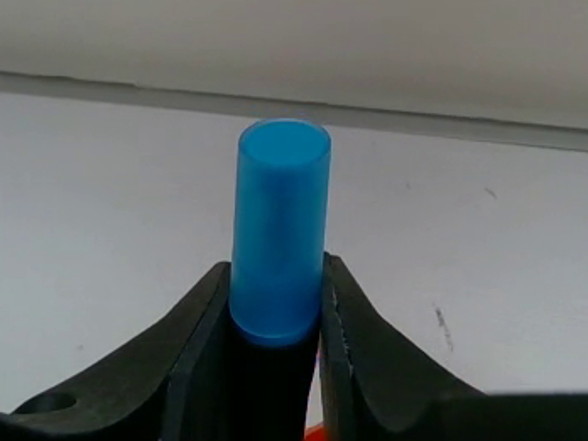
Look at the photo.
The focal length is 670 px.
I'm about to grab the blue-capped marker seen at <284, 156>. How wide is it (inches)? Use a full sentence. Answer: In reality, the blue-capped marker seen at <284, 156> is 0.6 in wide.
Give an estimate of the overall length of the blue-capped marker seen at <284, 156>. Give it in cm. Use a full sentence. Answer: In real life, the blue-capped marker seen at <284, 156> is about 3.9 cm long.
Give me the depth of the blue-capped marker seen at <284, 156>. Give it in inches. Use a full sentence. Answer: The distance from the camera to the blue-capped marker seen at <284, 156> is 4.1 in.
